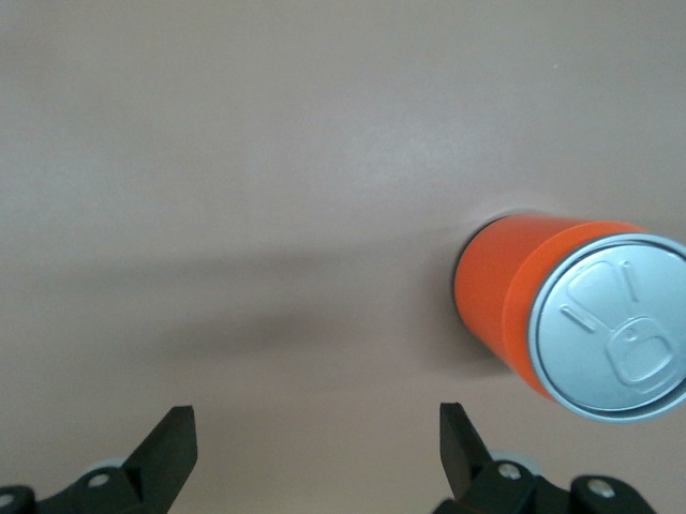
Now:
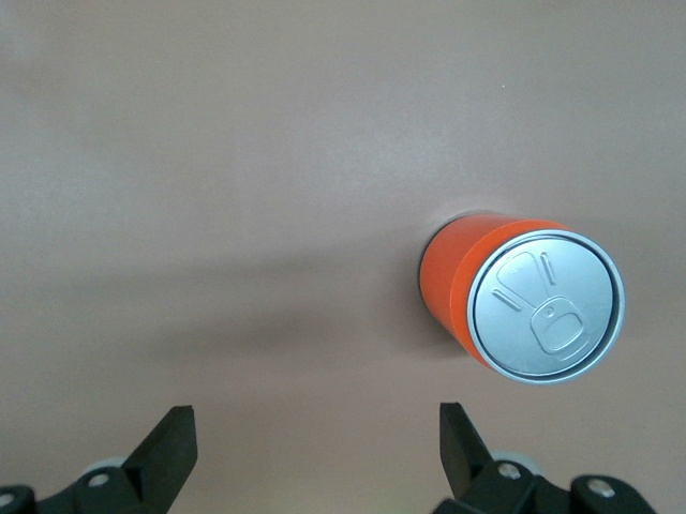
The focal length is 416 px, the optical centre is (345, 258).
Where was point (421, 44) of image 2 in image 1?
[462, 15]
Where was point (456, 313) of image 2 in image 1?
[511, 332]
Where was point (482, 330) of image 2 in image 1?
[546, 355]
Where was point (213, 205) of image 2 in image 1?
[219, 199]
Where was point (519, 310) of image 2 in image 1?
[593, 331]
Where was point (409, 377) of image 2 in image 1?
[439, 398]
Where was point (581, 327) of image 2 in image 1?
[669, 353]
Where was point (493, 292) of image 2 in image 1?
[561, 310]
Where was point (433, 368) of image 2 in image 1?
[466, 389]
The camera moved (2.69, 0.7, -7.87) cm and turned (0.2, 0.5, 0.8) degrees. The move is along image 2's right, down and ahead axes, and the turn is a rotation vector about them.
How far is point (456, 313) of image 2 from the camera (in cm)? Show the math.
In image 1: (511, 332)
Lens distortion: small
Corrected for the turn = (511, 332) rotated by (-0.2, -0.5, -0.8) degrees = (508, 331)
Parallax in x = 508 - 456 = 52 px
Pixels from centre = 508 - 345 = 163 px
Depth = (focal length · move right - pixels from centre · move ahead) / parallax = (416 · 2.69 - 163 · (-7.87)) / 52 = (1119.04 - (-1282.81)) / 52 = 2401.85 / 52 = 46.2 cm
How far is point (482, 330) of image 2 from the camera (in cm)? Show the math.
In image 1: (546, 355)
Lens distortion: small
Corrected for the turn = (546, 355) rotated by (-0.2, -0.5, -0.8) degrees = (543, 353)
Parallax in x = 543 - 482 = 61 px
Pixels from centre = 543 - 345 = 198 px
Depth = (focal length · move right - pixels from centre · move ahead) / parallax = (416 · 2.69 - 198 · (-7.87)) / 61 = (1119.04 - (-1558.26)) / 61 = 2677.3 / 61 = 43.9 cm
